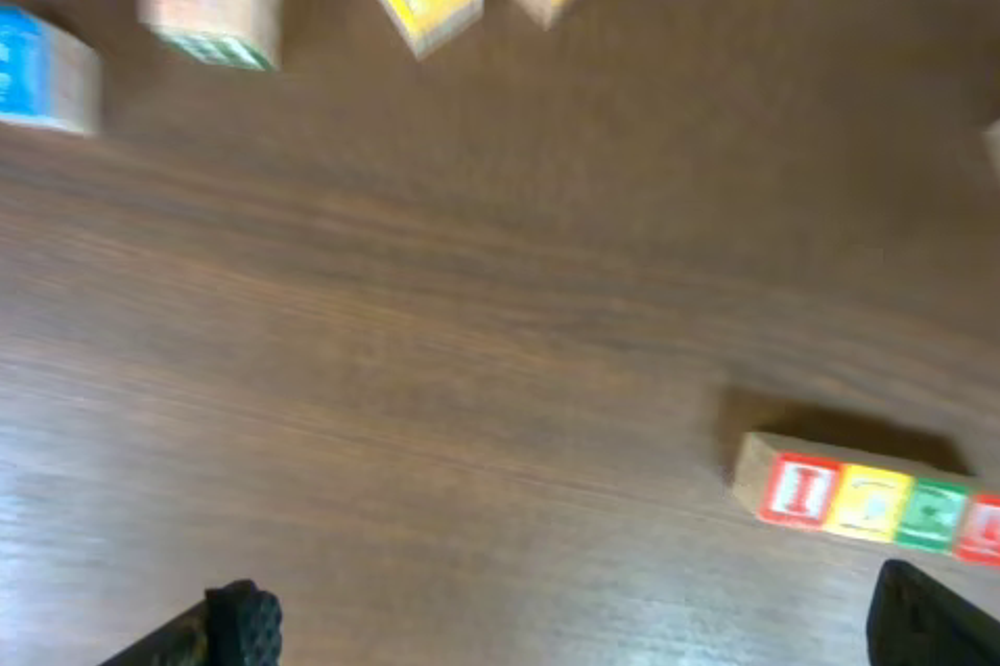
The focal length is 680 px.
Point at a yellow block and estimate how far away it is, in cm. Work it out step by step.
Position in the image: (873, 489)
Edges: (858, 537), (879, 471)
Apparent size = √((879 - 858)² + (537 - 471)²) = 69 px
Physical size ≈ 2.8 cm
Distance = focal length × physical size / apparent size = 680 × 2.8 / 69 = 27.6 cm
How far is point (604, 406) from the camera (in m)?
0.276
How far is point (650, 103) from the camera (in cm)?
25.1
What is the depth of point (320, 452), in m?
0.266
